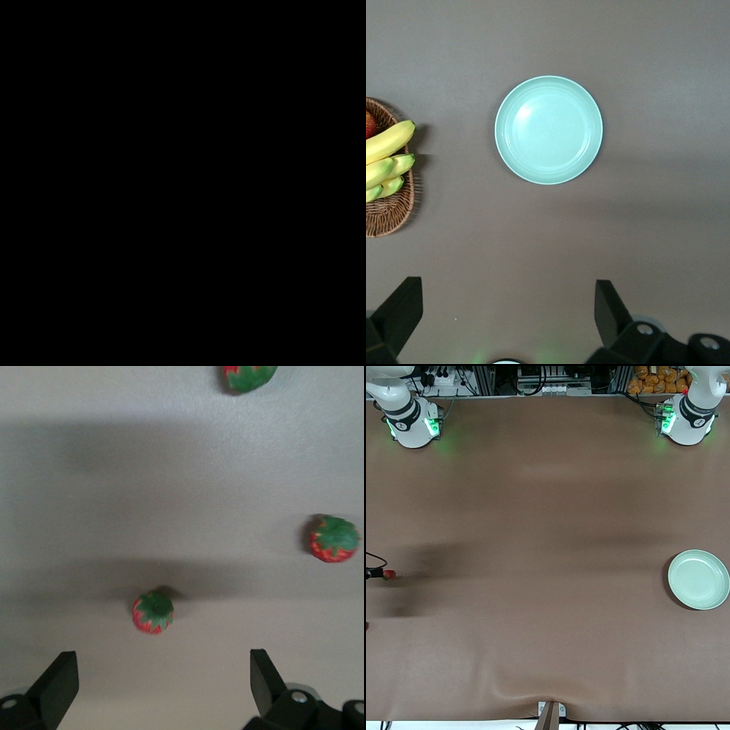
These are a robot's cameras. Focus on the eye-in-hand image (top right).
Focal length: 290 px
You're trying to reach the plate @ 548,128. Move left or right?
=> right
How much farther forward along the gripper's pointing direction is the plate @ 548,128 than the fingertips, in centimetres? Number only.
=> 40.8
